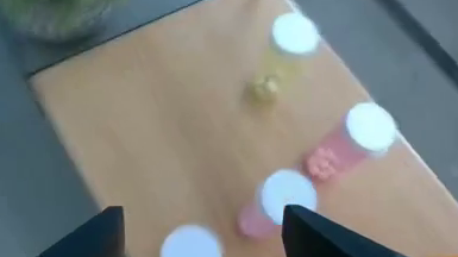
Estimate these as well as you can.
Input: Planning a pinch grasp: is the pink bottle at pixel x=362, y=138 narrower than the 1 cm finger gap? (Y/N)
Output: N
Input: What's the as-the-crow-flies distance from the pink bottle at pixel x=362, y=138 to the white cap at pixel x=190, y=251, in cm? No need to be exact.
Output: 10 cm or so.
